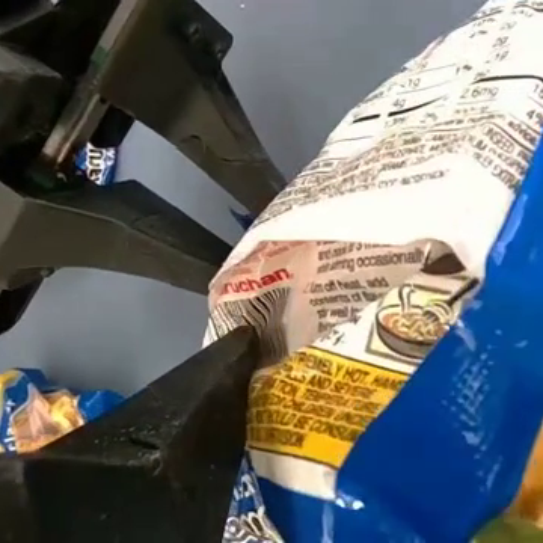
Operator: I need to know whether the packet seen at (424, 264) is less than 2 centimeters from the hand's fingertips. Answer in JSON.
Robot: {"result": false}
